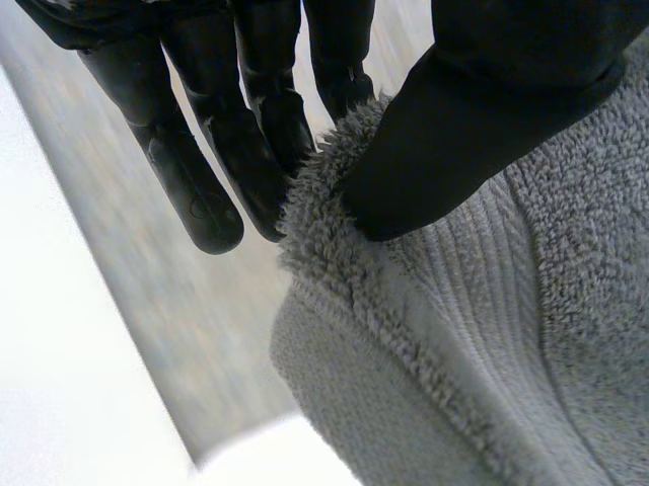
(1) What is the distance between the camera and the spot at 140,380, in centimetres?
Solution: Maybe 63.7 centimetres.
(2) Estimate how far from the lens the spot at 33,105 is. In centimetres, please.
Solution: About 59.8 centimetres.
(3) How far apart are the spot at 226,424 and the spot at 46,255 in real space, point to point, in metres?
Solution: I get 0.397 metres.
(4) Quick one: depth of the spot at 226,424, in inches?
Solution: Around 27.1 inches.
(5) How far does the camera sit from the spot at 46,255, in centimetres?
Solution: Estimated at 58.6 centimetres.
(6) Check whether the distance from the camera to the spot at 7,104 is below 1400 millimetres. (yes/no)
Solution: Yes
